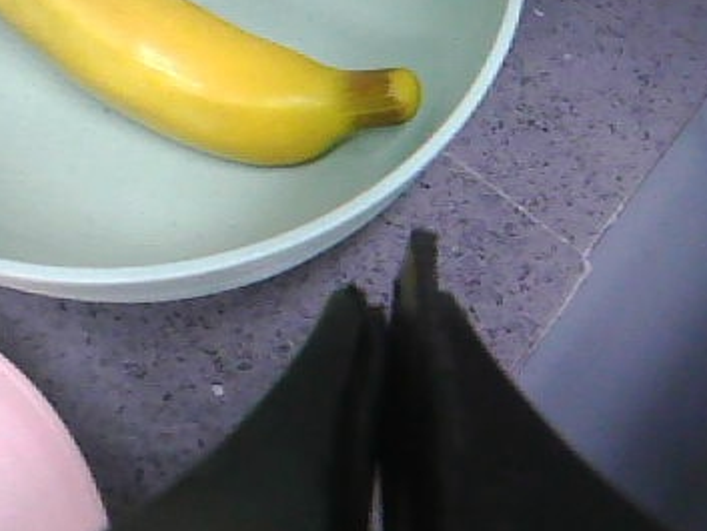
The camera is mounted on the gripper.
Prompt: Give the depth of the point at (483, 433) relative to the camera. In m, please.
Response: around 0.087 m

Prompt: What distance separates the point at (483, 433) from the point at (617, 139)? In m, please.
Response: around 0.265 m

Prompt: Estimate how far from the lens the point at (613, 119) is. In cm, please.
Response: around 33.5 cm

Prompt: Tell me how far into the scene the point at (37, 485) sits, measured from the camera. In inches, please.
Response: around 10.4 in

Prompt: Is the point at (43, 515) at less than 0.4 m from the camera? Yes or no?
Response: yes

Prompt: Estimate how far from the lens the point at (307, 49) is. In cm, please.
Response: around 31.1 cm

